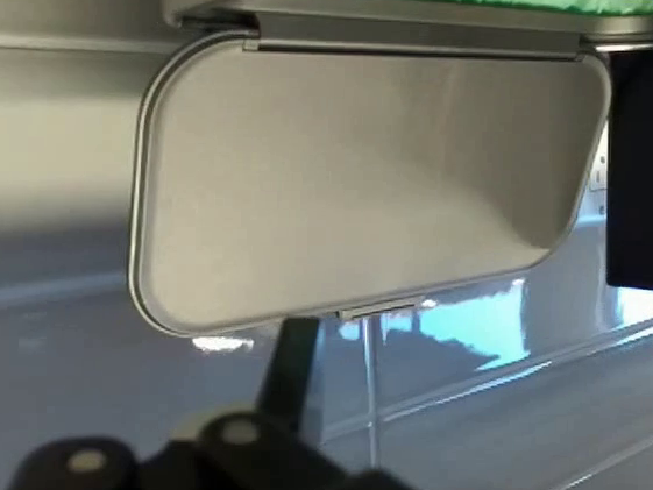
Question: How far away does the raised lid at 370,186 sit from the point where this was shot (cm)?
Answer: Approximately 33.8 centimeters.

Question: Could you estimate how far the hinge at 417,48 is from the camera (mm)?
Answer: Close to 319 millimeters.

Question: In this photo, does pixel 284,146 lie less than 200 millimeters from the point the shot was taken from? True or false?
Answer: False.

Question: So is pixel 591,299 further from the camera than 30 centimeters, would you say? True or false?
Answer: True.

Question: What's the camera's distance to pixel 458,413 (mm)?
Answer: The camera is 555 millimeters from pixel 458,413.

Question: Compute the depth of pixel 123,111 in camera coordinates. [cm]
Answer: It's 38.9 centimeters away.

